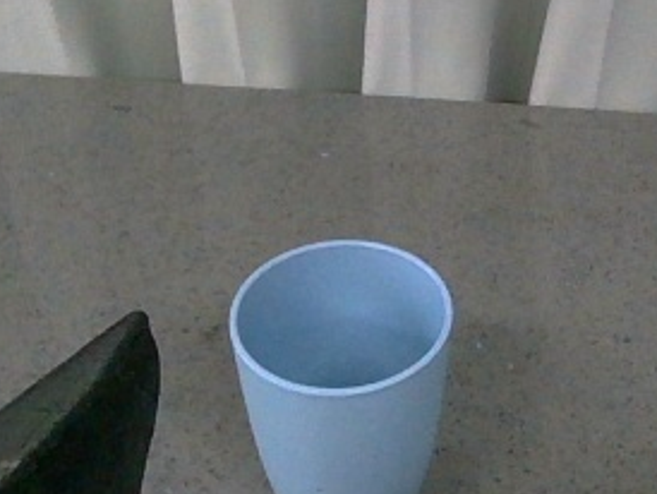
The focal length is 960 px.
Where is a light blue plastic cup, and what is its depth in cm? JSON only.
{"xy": [341, 324], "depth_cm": 39.0}
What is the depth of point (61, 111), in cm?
67.4
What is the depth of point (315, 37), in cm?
69.0
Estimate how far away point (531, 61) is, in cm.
68.8
